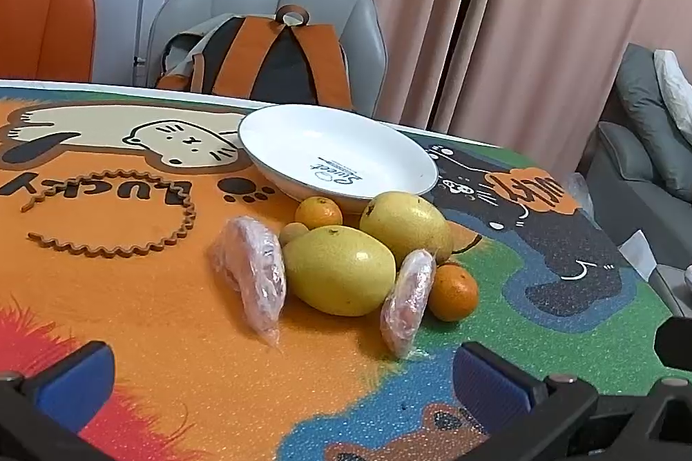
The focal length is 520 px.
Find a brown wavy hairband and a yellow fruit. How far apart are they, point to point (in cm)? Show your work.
Brown wavy hairband: at (178, 234), depth ≈ 40.8 cm
Yellow fruit: at (339, 269), depth ≈ 34.3 cm
Offset in the image plane ≈ 12.4 cm
Depth offset = 40.8 − 34.3 = 6.5 cm
Total distance = √(offset in the image plane² + depth offset²) = √(12.4² + 6.5²) = 14.0 cm
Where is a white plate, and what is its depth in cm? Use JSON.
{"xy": [312, 150], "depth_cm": 57.2}
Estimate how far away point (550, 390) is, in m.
0.092
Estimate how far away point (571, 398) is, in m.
0.082
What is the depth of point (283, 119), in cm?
57.2
